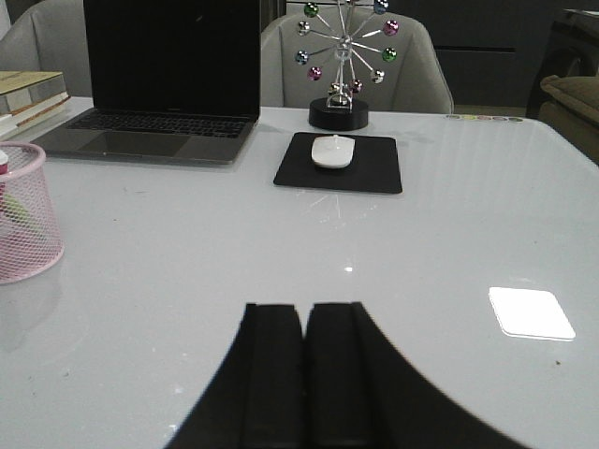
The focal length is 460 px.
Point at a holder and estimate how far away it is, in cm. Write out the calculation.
Position in the image: (32, 247)
Opposite edges: (31, 144), (31, 275)
Apparent size = 275 - 144 = 131 px
Physical size ≈ 11.8 cm
Depth = focal length × physical size / apparent size = 460 × 11.8 / 131 = 41.4 cm
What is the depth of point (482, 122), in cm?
83.0
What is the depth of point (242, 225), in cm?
49.5
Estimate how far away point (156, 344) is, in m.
0.343
